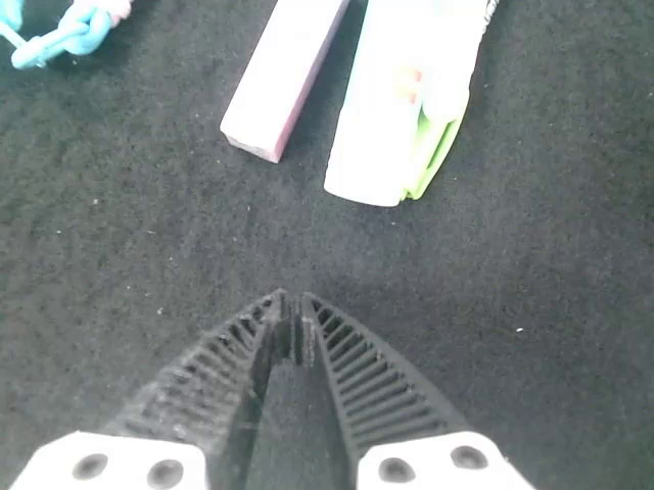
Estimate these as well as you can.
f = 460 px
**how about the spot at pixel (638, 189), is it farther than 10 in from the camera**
no

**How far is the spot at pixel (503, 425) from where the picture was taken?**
5.3 in

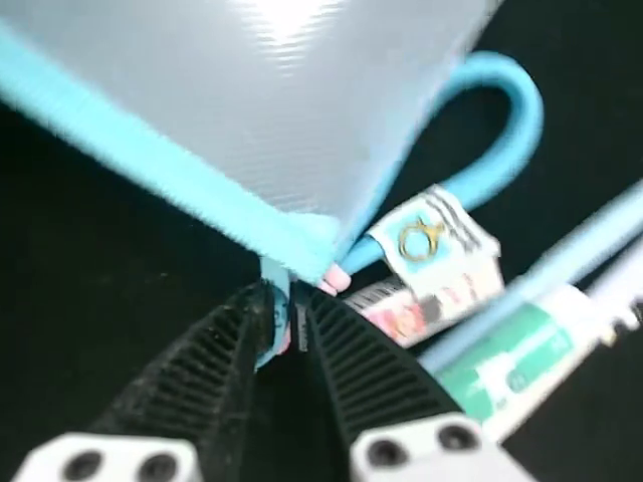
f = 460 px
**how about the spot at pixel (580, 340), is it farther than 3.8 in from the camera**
yes

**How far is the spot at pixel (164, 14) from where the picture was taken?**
5.0 in

